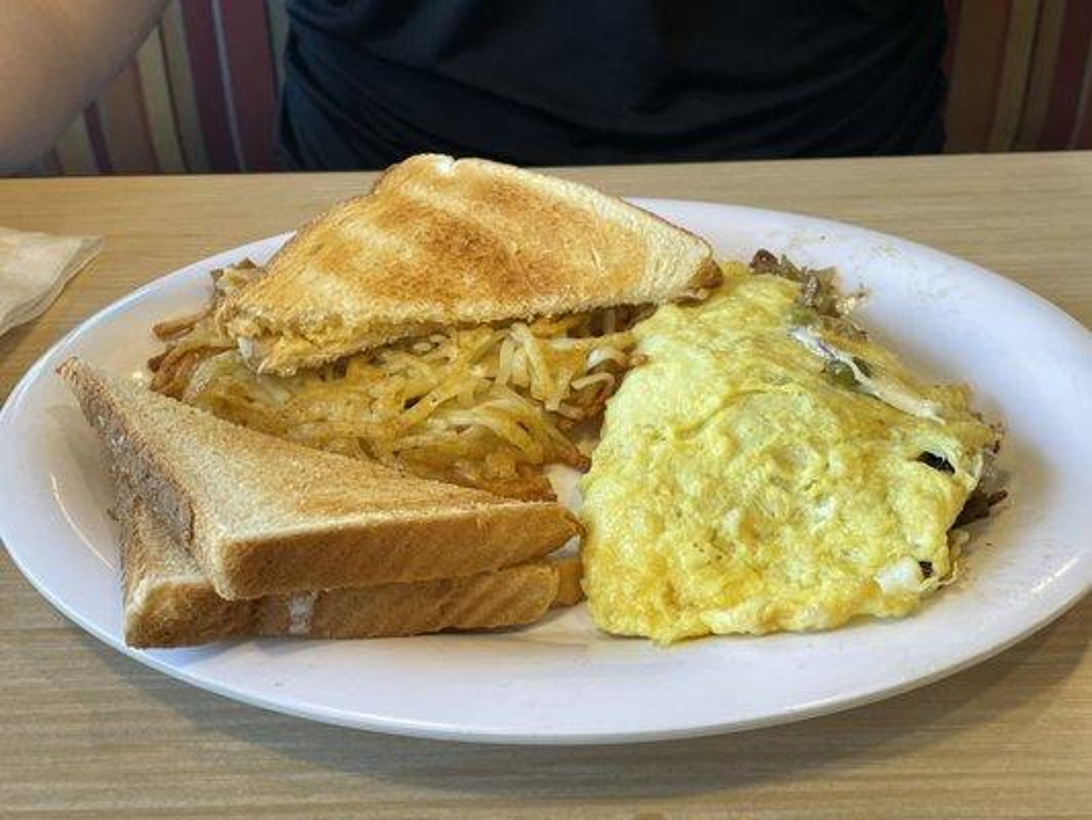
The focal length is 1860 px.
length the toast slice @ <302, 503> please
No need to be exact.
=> 134 millimeters.
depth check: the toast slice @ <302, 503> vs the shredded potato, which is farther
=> The shredded potato.
